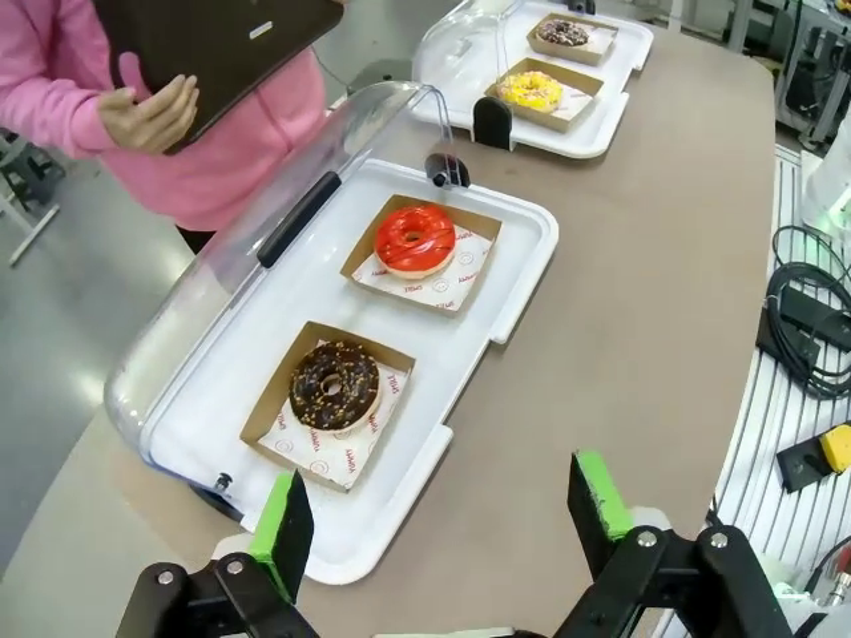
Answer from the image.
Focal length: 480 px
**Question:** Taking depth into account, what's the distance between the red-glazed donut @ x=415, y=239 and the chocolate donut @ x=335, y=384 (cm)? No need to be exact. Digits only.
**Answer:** 18

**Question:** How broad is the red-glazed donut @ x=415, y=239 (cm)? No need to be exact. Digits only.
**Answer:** 9

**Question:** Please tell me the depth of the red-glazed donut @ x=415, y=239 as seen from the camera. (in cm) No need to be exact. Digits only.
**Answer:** 53

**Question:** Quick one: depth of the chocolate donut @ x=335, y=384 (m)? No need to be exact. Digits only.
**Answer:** 0.46

